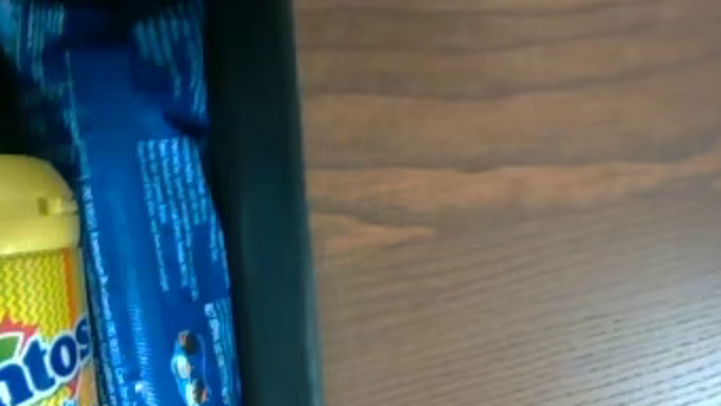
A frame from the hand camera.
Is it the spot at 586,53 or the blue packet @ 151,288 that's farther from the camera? Depth comparison of the spot at 586,53 and the blue packet @ 151,288: the farther is the spot at 586,53.
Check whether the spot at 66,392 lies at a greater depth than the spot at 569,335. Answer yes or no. no
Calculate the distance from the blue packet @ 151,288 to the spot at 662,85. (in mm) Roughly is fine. The blue packet @ 151,288 and the spot at 662,85 sit about 224 millimeters from each other.
